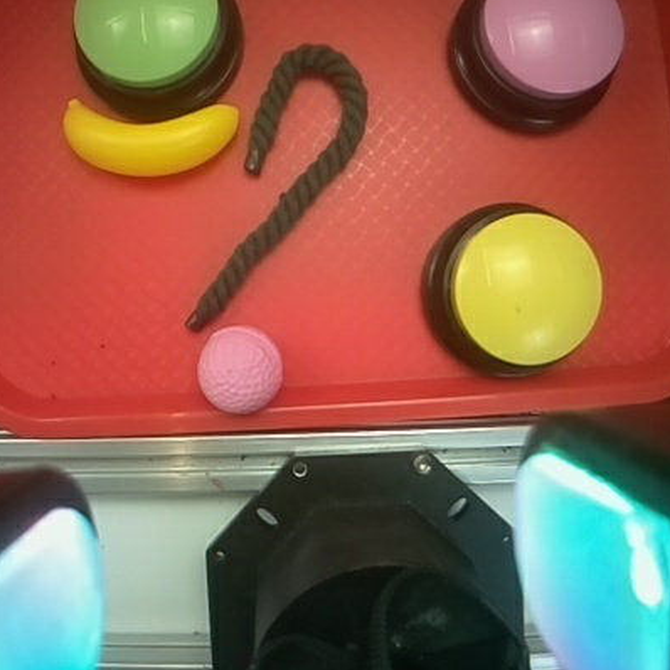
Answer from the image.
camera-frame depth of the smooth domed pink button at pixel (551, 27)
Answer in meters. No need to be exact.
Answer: 0.27 meters.
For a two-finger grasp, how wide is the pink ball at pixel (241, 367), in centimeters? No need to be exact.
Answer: 4 centimeters.
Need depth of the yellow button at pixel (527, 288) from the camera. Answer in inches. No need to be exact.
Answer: 10 inches.
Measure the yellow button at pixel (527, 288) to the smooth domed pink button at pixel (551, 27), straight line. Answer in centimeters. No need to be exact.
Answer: 13 centimeters.
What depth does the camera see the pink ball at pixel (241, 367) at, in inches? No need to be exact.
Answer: 10 inches.
